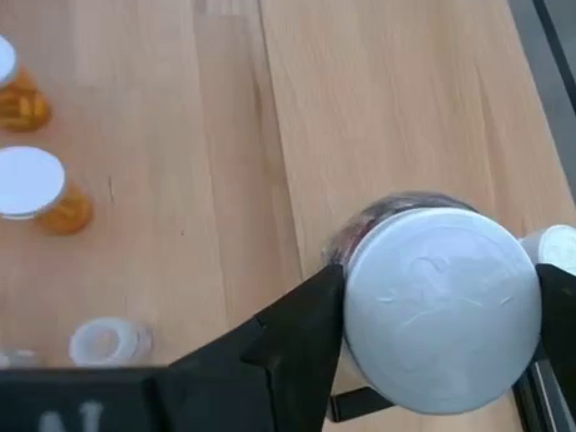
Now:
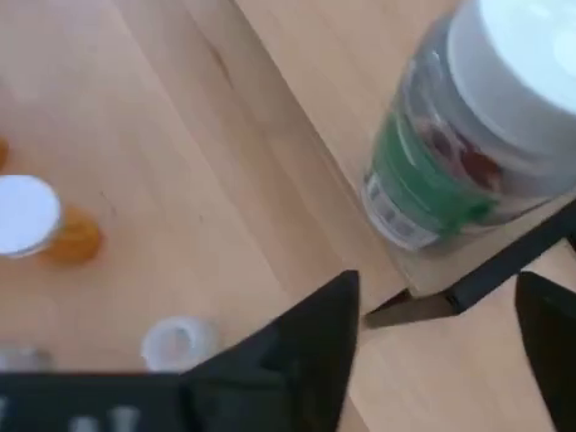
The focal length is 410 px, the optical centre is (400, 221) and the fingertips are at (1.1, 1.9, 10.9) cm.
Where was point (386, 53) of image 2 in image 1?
[379, 166]
